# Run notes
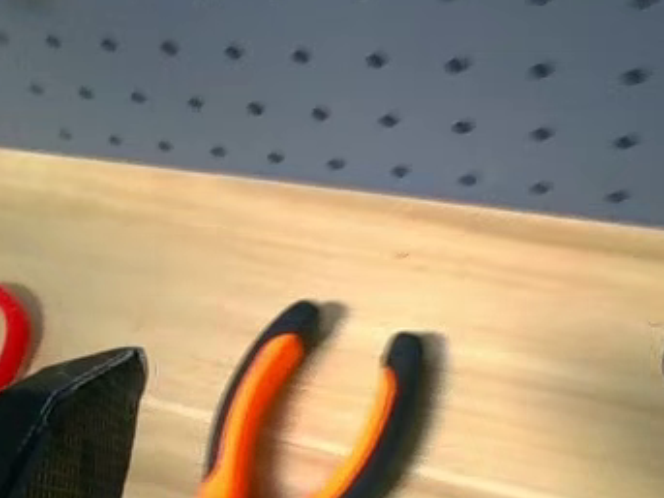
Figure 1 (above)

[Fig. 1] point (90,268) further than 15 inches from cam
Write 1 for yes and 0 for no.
0
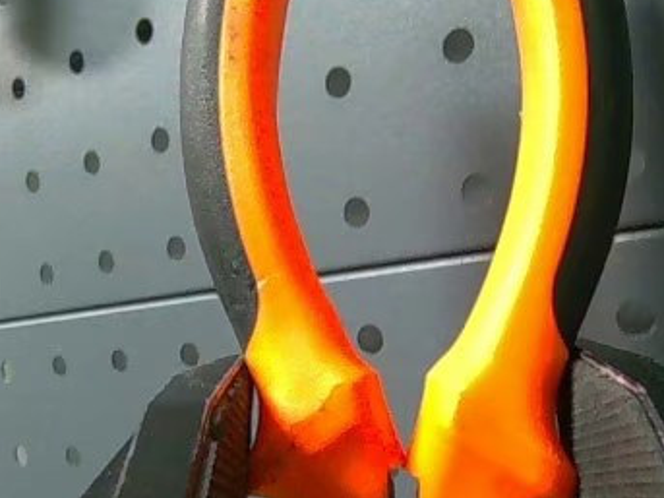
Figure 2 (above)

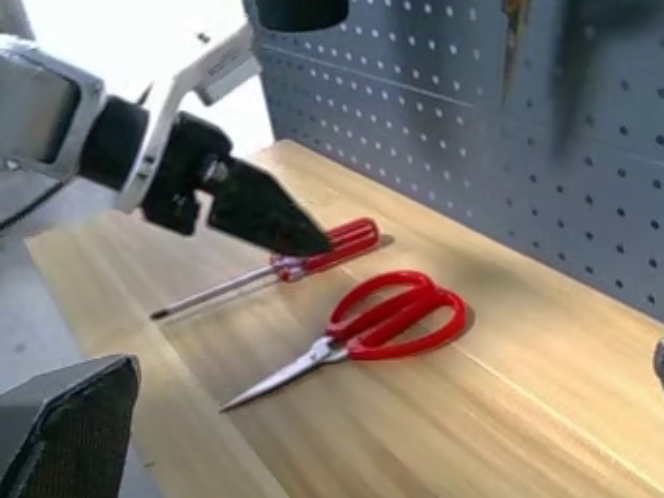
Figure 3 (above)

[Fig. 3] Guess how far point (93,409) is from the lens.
3.4 inches
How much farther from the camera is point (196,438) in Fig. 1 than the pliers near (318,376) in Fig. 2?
6.0 inches
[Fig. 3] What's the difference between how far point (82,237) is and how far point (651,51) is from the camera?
14.3 inches
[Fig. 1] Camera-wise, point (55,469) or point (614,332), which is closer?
Point (55,469)
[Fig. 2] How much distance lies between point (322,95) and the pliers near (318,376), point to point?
3.3 inches
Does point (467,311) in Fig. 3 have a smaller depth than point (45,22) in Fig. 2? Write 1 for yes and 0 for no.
0
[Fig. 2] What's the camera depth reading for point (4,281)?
8.4 inches
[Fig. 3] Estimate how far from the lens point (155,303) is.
23.5 inches
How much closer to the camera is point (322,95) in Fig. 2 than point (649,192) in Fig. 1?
3.4 inches
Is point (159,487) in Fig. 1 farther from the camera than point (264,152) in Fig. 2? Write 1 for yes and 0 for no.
1
